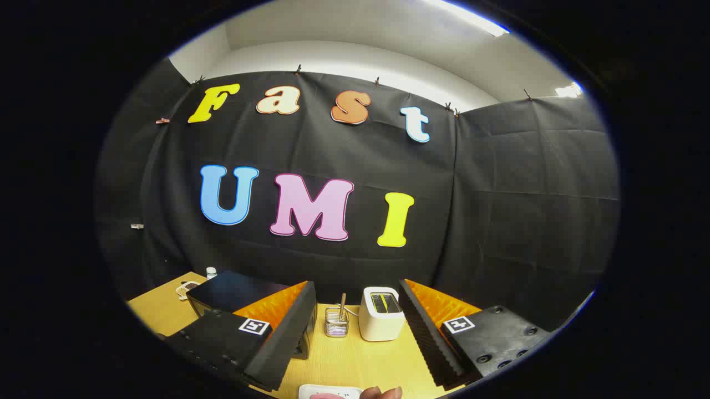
- Which one is farther, camera-wise: the white pop-up toaster at pixel (381, 312) or the spot at (242, 134)?
- the spot at (242, 134)
- Give the depth of the spot at (394, 256) relative to the camera. Answer in inches.
- approximately 34.4 inches
- Compute the depth of the spot at (256, 116) in camera coordinates. Answer in inches.
- approximately 27.6 inches
- Say the depth of the spot at (292, 181). Answer in inches.
- approximately 29.9 inches
- What's the depth to the spot at (273, 123)? Answer in inches.
- approximately 28.7 inches
- Estimate how far the white pop-up toaster at pixel (381, 312) lies from the spot at (273, 123) in the physical scene. Answer in inches.
- approximately 39.0 inches
- At what distance from the camera does the spot at (315, 158) appear? Answer in inches.
- approximately 30.8 inches
